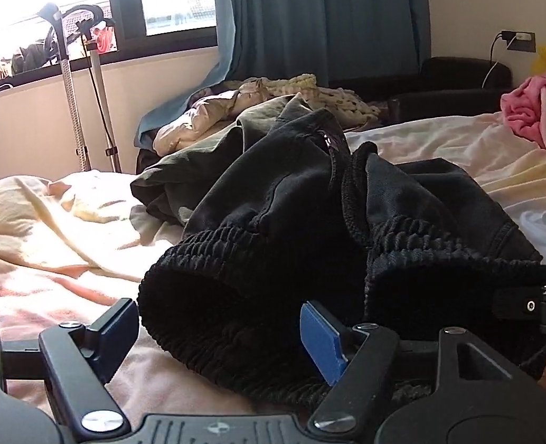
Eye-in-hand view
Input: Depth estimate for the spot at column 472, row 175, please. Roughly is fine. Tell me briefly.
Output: Looks like 0.6 m.
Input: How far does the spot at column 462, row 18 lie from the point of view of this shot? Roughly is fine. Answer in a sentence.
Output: The spot at column 462, row 18 sits about 1.6 m away.
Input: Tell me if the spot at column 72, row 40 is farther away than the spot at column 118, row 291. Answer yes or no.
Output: Yes.
